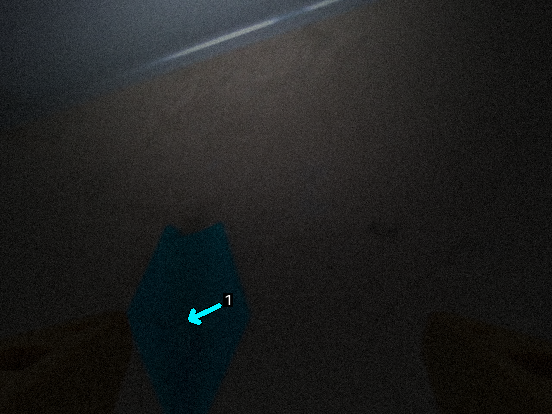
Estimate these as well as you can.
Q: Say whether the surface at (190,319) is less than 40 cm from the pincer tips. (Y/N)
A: Y
